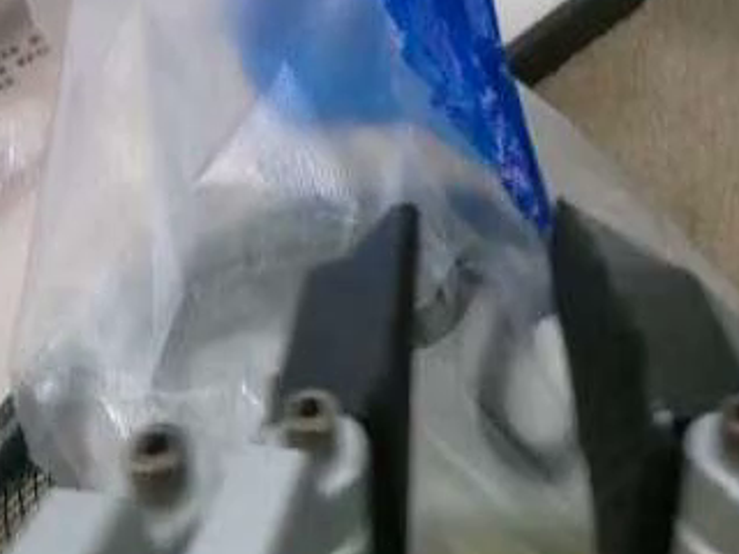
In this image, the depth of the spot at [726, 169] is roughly 0.607m.
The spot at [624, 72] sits 0.660m from the camera.
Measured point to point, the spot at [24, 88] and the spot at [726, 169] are 0.521m apart.
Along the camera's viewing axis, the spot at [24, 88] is 0.374m out.
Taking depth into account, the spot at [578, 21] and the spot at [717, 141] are 0.142m apart.
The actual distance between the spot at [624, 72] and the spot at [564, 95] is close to 0.062m.
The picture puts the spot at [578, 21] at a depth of 0.650m.
